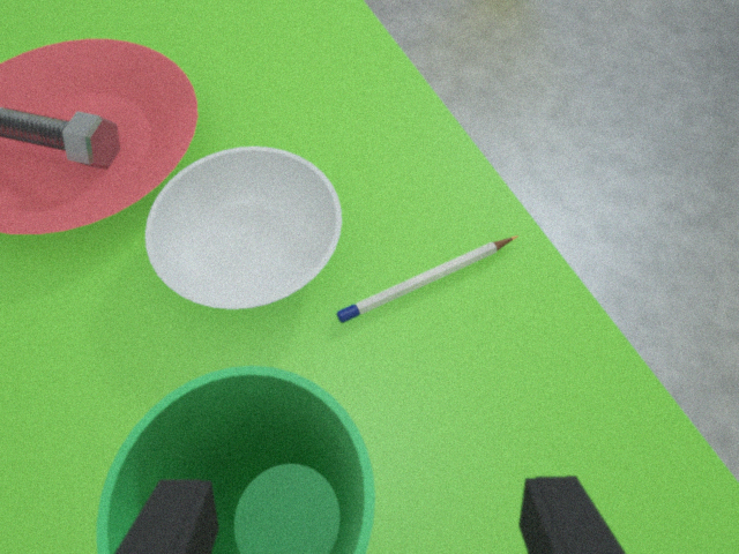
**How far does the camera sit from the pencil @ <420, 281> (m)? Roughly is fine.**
0.30 metres

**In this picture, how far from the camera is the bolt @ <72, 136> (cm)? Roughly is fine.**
32 centimetres

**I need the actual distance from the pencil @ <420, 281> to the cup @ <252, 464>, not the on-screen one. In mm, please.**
135 millimetres

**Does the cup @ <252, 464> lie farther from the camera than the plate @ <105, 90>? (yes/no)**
no

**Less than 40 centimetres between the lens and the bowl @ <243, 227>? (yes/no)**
yes

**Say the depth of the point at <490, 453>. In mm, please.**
263 millimetres

